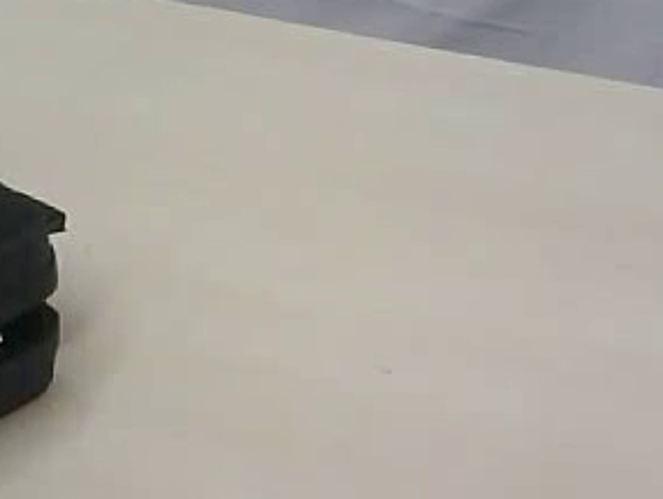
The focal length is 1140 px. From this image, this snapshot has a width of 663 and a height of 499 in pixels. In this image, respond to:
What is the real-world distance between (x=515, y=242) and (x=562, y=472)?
0.14 m

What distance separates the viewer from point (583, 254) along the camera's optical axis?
48.1 cm

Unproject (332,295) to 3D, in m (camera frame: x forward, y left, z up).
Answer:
(0.432, 0.000, -0.018)

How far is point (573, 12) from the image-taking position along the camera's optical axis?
945 mm

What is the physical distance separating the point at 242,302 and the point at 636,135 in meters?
0.25

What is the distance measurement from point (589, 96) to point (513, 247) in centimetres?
16.4

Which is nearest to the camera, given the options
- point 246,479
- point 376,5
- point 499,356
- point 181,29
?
point 246,479

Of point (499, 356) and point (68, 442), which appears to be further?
point (499, 356)

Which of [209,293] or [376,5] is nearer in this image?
[209,293]

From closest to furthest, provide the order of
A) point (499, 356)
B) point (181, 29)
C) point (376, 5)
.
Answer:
point (499, 356), point (181, 29), point (376, 5)

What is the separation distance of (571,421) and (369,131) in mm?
204

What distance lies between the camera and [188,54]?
594mm

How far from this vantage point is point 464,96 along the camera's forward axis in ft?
1.94

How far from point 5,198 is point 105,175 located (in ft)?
0.44

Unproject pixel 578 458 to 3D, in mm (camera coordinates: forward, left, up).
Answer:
(377, -81, -69)

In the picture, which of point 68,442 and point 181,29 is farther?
point 181,29

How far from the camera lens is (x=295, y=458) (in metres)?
0.36

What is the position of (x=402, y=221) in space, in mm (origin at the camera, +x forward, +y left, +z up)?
(484, -30, 12)

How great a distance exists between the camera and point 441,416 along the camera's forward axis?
15.11 inches

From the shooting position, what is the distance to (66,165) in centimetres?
48.7

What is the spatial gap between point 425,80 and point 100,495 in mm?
335

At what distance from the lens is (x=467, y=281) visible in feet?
1.49

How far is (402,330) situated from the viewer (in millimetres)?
420
